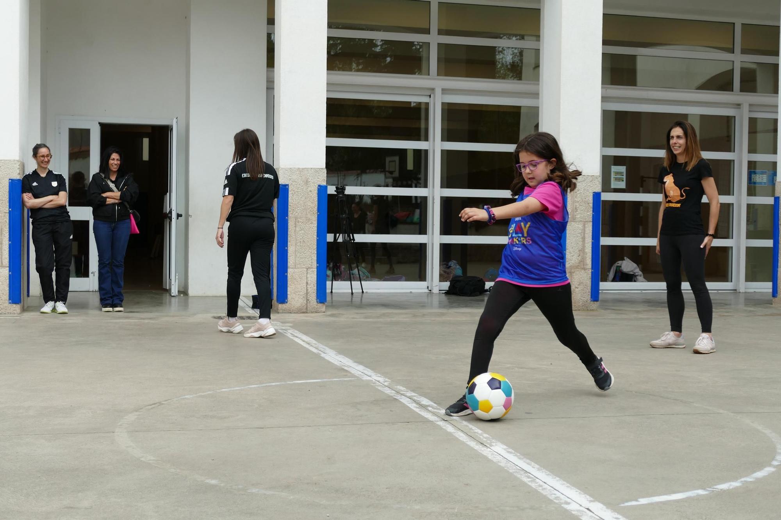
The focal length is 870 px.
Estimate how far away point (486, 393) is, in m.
4.738
